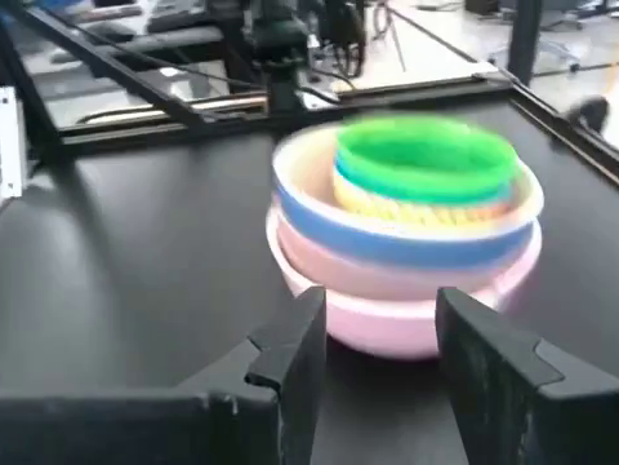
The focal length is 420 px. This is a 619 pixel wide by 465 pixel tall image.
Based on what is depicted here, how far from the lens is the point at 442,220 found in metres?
0.251

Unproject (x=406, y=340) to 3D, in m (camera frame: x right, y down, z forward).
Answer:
(0.063, 0.069, 0.265)

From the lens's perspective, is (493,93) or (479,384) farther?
(493,93)

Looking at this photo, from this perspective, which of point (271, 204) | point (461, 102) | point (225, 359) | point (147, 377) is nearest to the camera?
point (225, 359)

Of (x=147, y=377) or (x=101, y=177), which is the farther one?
(x=101, y=177)

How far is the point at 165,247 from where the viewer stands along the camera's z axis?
0.466 m

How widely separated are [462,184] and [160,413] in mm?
243

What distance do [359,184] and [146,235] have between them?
0.305 metres

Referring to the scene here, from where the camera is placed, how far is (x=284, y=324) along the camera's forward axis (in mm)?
81

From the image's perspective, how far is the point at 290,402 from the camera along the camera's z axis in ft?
0.207

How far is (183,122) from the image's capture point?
69.8 centimetres

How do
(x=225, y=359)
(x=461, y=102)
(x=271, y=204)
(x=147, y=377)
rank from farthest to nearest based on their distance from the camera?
(x=461, y=102) > (x=271, y=204) > (x=147, y=377) > (x=225, y=359)

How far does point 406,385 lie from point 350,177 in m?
0.160

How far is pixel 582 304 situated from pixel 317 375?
0.359m

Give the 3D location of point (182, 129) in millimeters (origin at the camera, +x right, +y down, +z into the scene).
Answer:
(-208, -169, 700)

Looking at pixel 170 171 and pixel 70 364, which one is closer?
pixel 70 364

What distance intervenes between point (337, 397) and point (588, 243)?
0.317 meters

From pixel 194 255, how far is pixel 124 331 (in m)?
0.109

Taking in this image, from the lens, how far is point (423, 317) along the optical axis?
24.9cm

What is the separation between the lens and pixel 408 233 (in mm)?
240

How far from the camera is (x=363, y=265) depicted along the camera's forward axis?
25.5 centimetres

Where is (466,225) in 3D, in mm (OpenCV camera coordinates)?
(95, -4, 247)

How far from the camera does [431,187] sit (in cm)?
25.1
